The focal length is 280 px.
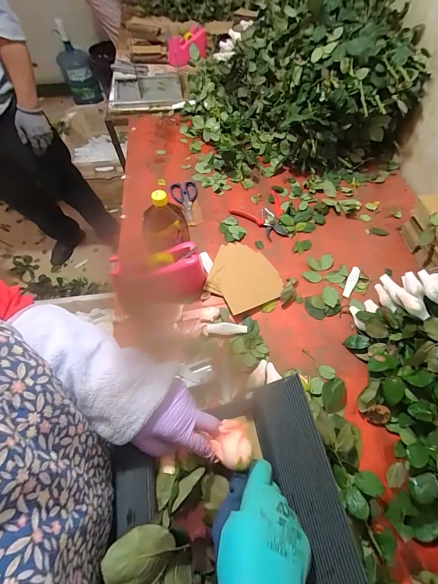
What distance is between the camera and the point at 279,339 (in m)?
0.604

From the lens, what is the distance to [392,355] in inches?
20.98

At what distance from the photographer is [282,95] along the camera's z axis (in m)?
0.831

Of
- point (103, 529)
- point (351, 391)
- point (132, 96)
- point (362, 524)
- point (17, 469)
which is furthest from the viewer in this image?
point (132, 96)

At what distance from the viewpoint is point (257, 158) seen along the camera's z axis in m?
0.875

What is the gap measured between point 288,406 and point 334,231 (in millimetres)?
548

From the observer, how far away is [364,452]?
49.5 cm

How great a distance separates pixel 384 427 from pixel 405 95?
33.43 inches

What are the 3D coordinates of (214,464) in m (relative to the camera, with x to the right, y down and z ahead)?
(-0.003, 0.219, 0.369)

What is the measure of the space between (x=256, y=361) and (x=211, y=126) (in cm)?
75.5

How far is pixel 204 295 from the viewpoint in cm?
65.3

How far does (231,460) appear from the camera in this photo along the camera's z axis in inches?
13.05

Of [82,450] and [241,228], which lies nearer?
[82,450]

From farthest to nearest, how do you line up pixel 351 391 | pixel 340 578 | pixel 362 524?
pixel 351 391 > pixel 362 524 > pixel 340 578

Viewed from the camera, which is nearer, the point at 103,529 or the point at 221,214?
the point at 103,529

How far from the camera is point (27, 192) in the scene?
4.605ft

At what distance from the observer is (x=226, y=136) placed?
87.8 centimetres

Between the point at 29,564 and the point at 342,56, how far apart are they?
1.015 meters

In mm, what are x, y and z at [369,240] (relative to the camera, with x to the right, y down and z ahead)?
(420, -145, 723)

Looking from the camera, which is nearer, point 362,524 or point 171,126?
point 362,524

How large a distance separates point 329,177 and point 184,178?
45.5 centimetres

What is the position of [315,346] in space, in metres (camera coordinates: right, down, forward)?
(0.213, 0.116, 0.590)

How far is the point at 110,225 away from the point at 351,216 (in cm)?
122.6
